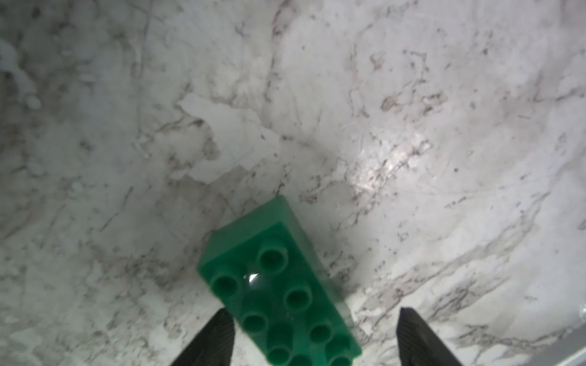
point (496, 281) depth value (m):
0.112
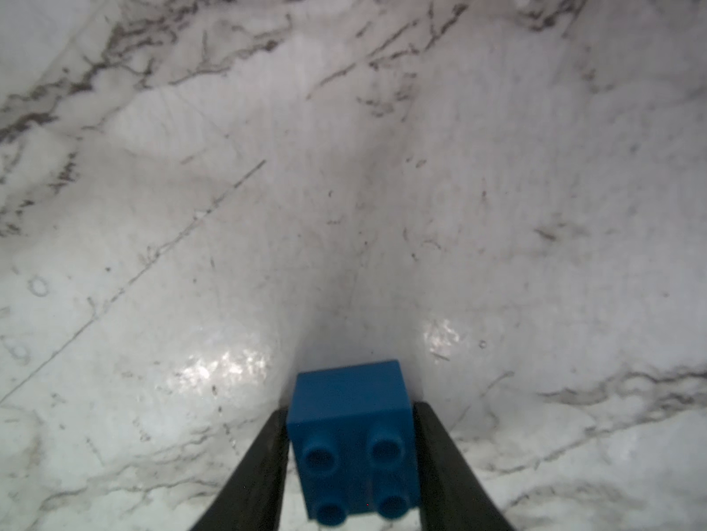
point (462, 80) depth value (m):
0.070
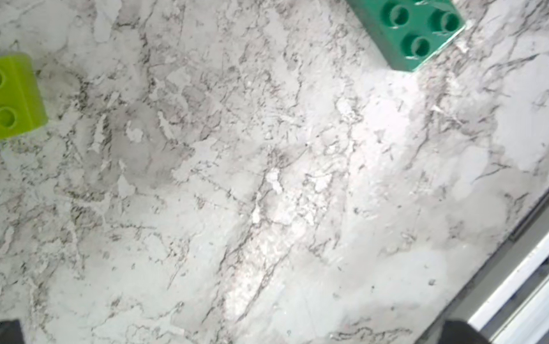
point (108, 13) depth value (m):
0.178
